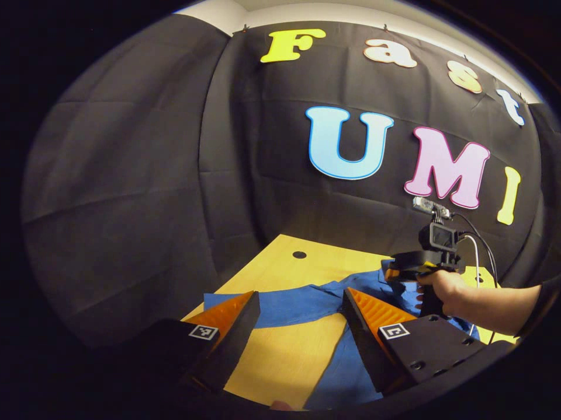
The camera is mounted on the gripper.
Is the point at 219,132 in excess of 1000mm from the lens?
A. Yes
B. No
B. No
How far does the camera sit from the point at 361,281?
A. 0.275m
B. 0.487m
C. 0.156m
B. 0.487m
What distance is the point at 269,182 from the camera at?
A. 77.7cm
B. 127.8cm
A. 77.7cm
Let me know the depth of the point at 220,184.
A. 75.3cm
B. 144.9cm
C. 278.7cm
A. 75.3cm
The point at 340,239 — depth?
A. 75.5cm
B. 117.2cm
A. 75.5cm
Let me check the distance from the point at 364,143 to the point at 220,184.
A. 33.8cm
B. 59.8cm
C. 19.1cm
B. 59.8cm
